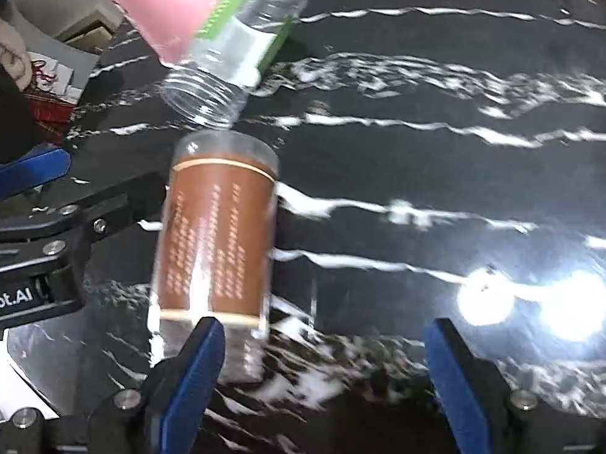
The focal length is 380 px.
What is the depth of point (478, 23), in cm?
21.7
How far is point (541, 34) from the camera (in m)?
0.197
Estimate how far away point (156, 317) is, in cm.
16.1
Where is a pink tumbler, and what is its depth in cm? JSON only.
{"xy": [167, 1], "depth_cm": 25.9}
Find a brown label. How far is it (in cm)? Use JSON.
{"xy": [219, 223], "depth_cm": 16.9}
